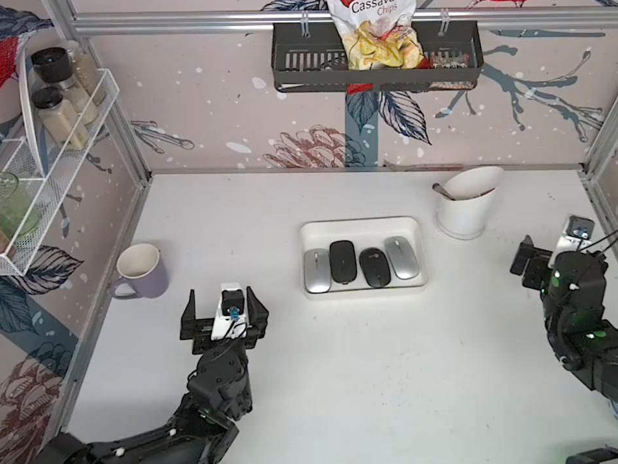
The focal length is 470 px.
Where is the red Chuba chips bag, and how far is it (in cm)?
(378, 31), 86.7 cm
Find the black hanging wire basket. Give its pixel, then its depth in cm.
(308, 57), 95.0 cm
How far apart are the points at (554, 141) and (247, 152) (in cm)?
79.9
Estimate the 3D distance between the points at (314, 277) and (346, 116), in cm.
41.4
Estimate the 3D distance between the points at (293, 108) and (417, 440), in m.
0.766
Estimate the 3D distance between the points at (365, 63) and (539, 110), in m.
0.535
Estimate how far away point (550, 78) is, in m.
1.105
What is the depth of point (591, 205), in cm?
117.4
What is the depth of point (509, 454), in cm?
80.6
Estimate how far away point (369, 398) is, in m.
0.860
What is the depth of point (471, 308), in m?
1.037
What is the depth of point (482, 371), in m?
0.889
